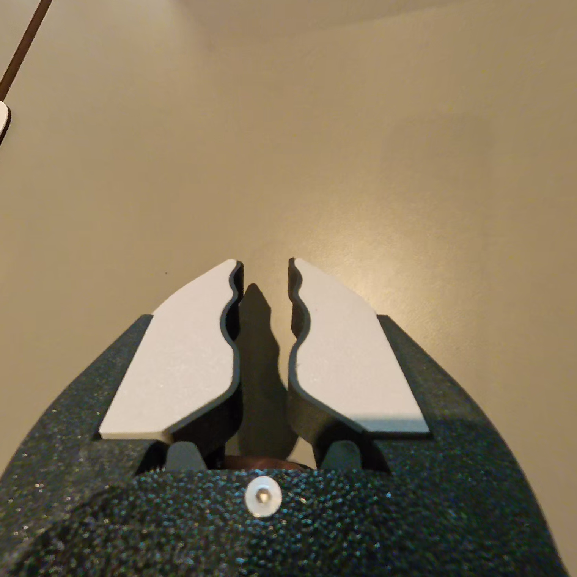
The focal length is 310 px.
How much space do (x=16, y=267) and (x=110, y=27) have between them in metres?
0.226

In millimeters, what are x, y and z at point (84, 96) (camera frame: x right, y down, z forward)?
(-170, -159, 241)

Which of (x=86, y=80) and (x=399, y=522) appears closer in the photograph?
(x=399, y=522)

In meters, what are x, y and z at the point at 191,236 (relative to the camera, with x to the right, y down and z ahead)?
(-0.058, -0.031, 0.177)

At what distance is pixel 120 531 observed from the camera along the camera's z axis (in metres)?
0.044

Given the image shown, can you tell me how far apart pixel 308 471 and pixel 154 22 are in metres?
0.337

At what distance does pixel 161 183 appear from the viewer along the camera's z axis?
0.638 ft

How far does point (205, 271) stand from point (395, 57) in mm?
162

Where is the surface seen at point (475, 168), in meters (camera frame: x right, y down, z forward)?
(0.086, -0.056, 0.151)

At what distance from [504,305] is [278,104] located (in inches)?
6.48

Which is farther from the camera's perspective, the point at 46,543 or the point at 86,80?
the point at 86,80

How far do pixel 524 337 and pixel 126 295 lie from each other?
0.195 meters

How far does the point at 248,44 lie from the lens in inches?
8.31

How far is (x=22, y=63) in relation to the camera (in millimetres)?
280

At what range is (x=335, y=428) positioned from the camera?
0.067 metres

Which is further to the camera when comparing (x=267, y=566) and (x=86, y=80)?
(x=86, y=80)

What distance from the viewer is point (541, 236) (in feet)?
0.446

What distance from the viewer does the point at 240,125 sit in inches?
7.57

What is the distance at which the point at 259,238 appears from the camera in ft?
0.547

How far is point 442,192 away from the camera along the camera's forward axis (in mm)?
151
